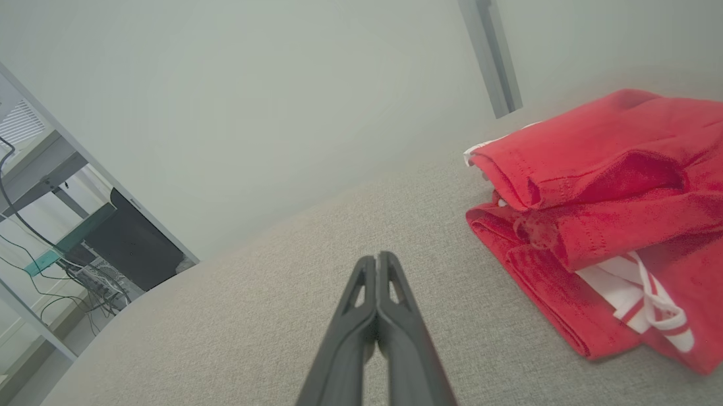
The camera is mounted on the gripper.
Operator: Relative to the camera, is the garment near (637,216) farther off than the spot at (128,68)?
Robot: Nope.
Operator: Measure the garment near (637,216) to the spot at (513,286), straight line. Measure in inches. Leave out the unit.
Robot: 3.5
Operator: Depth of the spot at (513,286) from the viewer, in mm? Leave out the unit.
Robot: 225
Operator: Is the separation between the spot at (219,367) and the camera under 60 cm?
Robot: Yep.
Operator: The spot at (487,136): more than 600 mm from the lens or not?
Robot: Nope.
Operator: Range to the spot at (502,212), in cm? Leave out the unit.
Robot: 25.1
